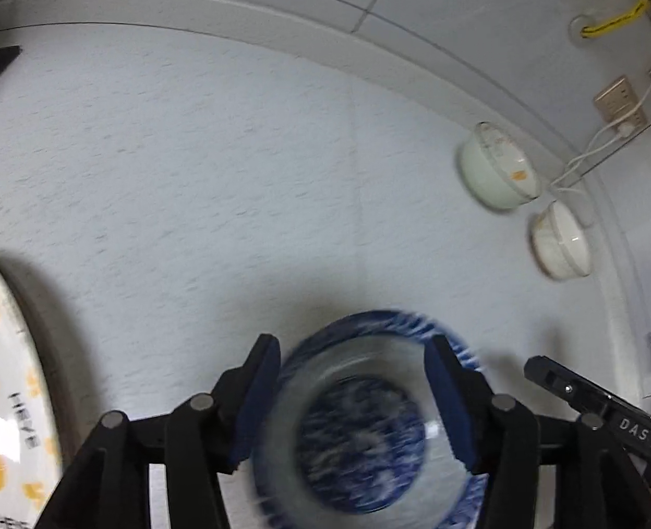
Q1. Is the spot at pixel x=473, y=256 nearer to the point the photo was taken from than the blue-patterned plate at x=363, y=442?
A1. no

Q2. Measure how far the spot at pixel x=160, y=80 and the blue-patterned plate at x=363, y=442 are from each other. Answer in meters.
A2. The distance is about 0.34 m.

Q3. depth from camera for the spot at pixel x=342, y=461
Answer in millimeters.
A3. Approximately 178 mm.

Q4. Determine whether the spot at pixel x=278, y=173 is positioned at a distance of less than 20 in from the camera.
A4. yes

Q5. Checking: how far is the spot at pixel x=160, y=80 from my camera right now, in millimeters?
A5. 235 mm or so.

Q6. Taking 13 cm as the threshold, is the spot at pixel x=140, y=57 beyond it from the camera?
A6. yes

